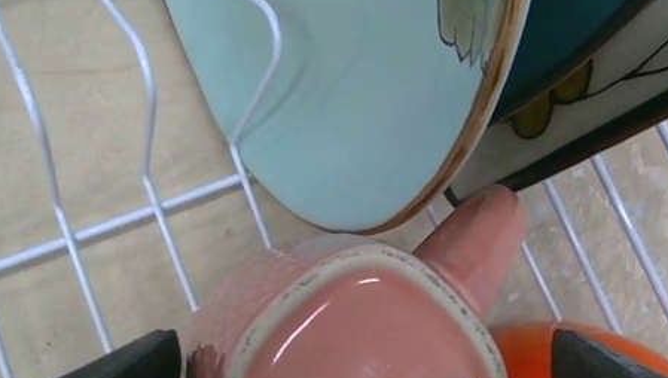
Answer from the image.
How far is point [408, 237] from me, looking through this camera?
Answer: 26.0cm
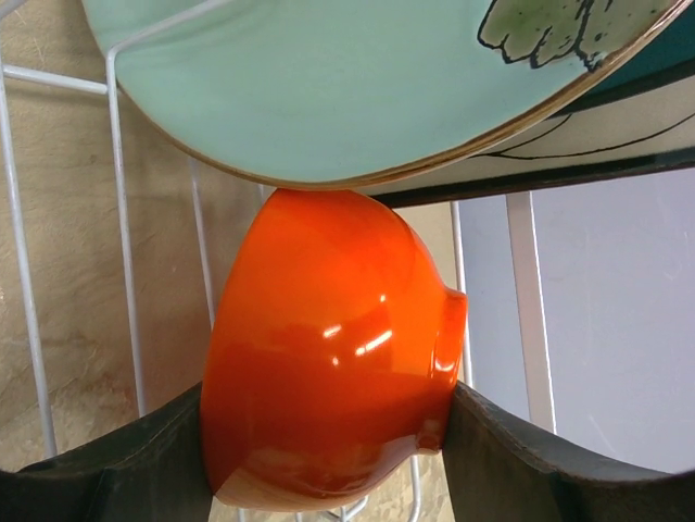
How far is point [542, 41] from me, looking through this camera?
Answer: 10.4cm
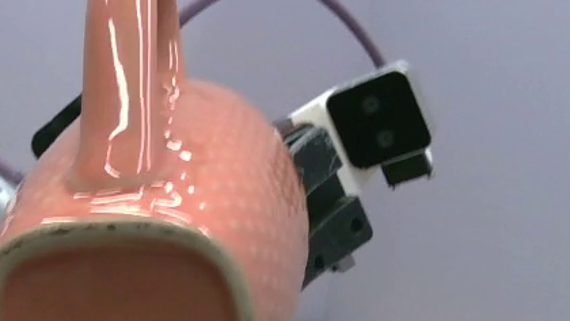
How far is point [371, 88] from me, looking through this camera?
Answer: 29.0cm
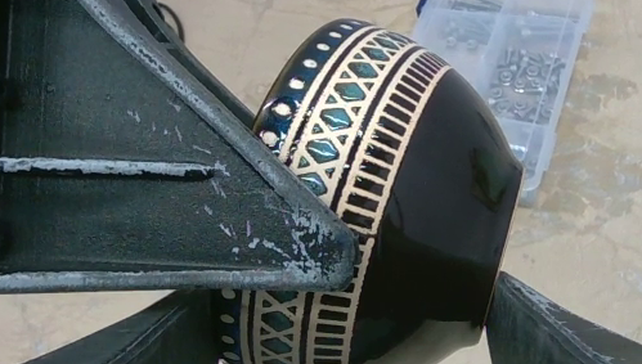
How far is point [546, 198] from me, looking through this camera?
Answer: 39.8cm
